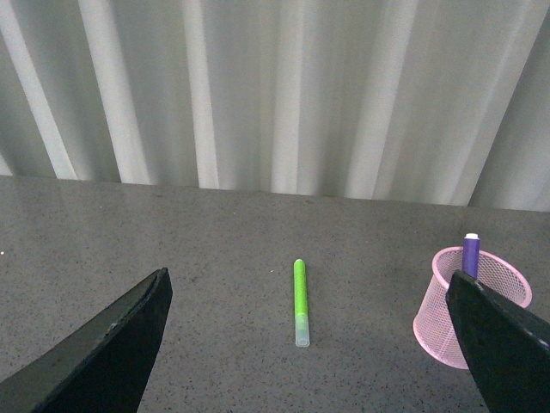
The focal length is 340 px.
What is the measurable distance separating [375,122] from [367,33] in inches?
5.47

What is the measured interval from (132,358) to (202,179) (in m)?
0.609

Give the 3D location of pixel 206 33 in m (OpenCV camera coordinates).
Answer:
(-0.101, -0.265, 0.506)

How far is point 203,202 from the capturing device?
0.631 m

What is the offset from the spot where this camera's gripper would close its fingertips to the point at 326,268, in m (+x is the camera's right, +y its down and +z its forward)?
(0.065, 0.060, 0.387)

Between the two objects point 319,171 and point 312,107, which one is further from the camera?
point 319,171

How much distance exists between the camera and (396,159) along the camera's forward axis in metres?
0.631

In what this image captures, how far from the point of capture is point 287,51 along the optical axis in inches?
20.87

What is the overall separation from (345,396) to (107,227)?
431mm

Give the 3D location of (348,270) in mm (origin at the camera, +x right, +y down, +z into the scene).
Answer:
(104, 84, 487)

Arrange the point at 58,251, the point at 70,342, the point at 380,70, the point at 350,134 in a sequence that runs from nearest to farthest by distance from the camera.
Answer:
1. the point at 70,342
2. the point at 58,251
3. the point at 380,70
4. the point at 350,134

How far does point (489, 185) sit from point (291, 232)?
0.429m

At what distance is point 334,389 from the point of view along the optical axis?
13.23 inches

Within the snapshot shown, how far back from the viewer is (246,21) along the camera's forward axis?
0.534 m

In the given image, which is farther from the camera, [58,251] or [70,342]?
[58,251]

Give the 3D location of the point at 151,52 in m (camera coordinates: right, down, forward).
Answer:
(-0.206, -0.265, 0.569)

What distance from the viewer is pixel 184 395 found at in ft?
1.067

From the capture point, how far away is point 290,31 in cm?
51.2

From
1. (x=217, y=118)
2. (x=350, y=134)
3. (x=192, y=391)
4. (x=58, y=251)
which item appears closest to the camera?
(x=192, y=391)

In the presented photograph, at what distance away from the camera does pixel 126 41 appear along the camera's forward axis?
53.4 centimetres

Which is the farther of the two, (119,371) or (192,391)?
(192,391)

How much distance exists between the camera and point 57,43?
1.838 feet

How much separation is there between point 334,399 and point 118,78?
1.817ft

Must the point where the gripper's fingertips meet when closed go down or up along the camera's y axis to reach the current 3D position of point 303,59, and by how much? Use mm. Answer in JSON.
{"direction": "up", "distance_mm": 254}

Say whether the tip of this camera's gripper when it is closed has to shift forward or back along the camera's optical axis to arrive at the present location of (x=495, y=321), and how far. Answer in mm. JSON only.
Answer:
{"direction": "back", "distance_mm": 22}

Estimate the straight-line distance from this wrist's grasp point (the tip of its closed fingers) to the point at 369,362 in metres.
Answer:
0.311

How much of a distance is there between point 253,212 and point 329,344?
0.289 meters
